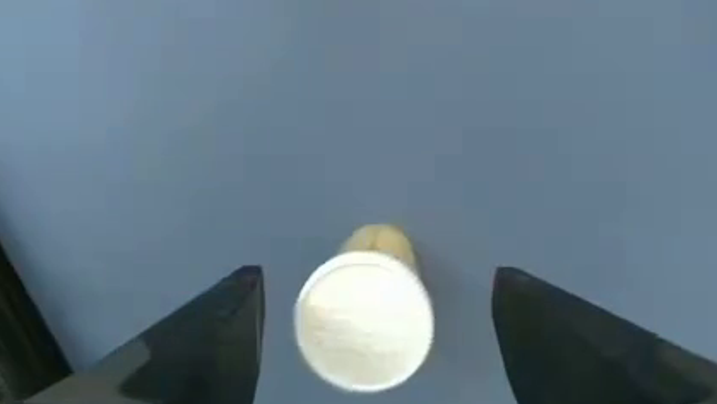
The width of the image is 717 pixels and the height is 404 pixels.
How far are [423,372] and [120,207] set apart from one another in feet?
0.350

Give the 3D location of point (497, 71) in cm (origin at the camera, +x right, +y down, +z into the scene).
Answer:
(3.9, -3.7, 15.9)

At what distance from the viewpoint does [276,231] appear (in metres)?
0.168

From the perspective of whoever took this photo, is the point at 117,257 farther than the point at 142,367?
Yes

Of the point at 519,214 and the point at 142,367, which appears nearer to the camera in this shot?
the point at 142,367

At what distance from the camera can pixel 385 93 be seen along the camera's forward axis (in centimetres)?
16.1

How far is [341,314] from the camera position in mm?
107

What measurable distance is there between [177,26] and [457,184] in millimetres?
96

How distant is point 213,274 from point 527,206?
0.317 ft

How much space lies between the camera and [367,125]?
0.163 meters

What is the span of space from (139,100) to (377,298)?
105 mm

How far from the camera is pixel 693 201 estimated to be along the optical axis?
0.158 metres

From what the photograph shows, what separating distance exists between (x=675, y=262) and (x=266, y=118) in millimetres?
124

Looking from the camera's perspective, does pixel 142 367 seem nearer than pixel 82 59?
Yes

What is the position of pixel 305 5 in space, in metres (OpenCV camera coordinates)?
(-0.016, -0.057, 0.160)

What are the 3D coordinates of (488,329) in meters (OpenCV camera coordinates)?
(0.038, 0.038, 0.166)

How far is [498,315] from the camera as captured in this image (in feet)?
0.339

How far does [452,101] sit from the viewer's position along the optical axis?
0.160 m

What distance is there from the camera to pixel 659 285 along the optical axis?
16.1cm

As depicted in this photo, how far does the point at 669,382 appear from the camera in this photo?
64 millimetres

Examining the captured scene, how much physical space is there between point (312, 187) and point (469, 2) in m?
0.069
